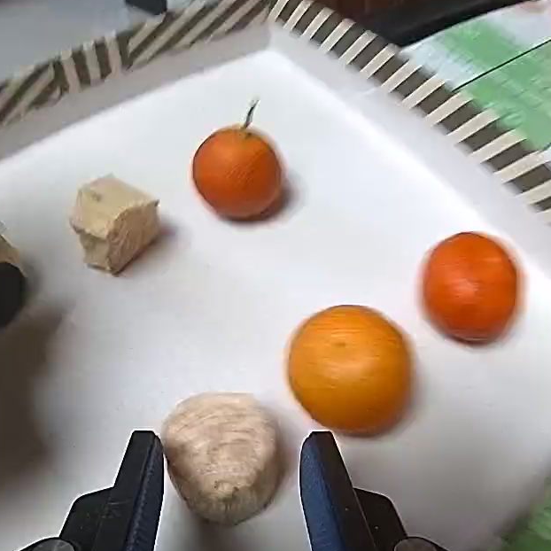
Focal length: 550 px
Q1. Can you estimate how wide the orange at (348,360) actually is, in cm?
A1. roughly 3.1 cm

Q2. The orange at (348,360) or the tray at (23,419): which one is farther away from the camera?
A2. the tray

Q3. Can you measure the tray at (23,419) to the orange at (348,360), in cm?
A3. roughly 9.6 cm

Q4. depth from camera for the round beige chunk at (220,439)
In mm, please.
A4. roughly 128 mm

